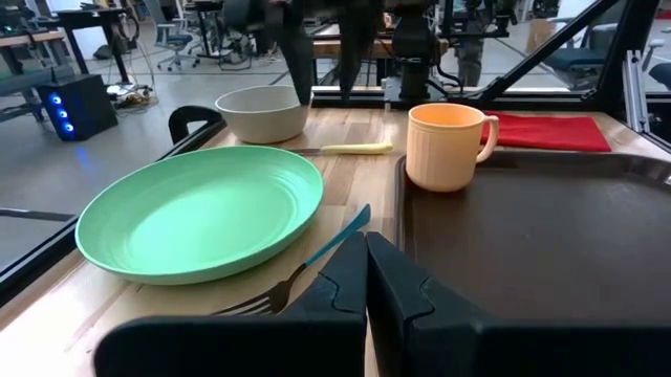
Suppose the knife at (x=379, y=148) leans over sideways onto the fork at (x=268, y=303). Which side of the knife at (x=379, y=148) should be propped, left or right, camera's view?

Left.

Relative to the gripper in the camera image, which side does the fork at (x=268, y=303) leave unoccupied, right or left?

Right.

If a radar at the camera scanned the scene, which of the knife at (x=379, y=148) or the fork at (x=268, y=303) would give the longer echo delay?

The knife.

If the gripper must avoid moving toward the knife at (x=379, y=148), should it shift right or left in the camera image?

Left.

In a camera frame with z pointing forward, is the z-offset from the knife at (x=379, y=148) to the fork at (x=268, y=303) negative or positive?

Negative.

